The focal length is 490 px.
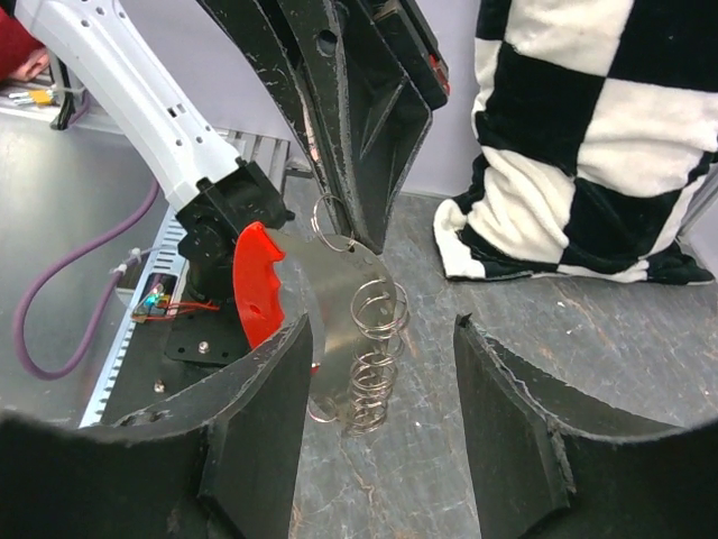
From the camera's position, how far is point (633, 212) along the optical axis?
0.582m

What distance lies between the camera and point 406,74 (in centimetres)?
20.8

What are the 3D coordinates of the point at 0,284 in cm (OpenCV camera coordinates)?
(-34.4, 1.5, 48.5)

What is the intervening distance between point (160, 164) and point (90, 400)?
21.0cm

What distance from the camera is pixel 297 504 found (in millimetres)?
401

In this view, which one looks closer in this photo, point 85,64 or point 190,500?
point 190,500

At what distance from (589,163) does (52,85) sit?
27.48 inches

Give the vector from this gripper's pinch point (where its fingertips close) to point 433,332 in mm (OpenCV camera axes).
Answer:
(80, 56, 407)

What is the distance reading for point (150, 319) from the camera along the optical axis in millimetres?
488

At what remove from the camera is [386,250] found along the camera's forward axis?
637mm

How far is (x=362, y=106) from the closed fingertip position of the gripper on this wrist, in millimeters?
100

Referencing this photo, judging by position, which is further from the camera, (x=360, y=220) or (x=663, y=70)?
(x=663, y=70)

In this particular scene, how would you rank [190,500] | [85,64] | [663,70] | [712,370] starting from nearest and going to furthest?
[190,500] < [85,64] < [663,70] < [712,370]

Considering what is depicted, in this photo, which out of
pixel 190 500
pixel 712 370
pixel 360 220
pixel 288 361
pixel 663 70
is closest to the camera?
pixel 190 500

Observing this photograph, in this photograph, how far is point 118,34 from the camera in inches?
15.82

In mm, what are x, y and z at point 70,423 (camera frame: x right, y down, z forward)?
(-235, 126, 408)

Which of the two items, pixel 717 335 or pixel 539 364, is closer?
pixel 539 364

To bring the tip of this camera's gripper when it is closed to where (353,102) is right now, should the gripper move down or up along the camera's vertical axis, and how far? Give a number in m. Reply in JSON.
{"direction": "up", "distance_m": 0.085}

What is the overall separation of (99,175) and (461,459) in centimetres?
53.6

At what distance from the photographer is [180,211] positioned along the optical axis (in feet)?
1.410

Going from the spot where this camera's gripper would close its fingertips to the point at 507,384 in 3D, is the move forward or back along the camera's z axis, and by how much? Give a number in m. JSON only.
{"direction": "back", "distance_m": 0.060}

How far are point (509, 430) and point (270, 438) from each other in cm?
4.6

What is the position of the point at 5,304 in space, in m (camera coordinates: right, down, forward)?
(-0.330, 0.033, 0.471)

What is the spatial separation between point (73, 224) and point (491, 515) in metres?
0.581

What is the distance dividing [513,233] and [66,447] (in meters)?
0.620

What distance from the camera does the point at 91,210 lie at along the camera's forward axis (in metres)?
0.575

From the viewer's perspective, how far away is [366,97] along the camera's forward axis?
20.6 centimetres
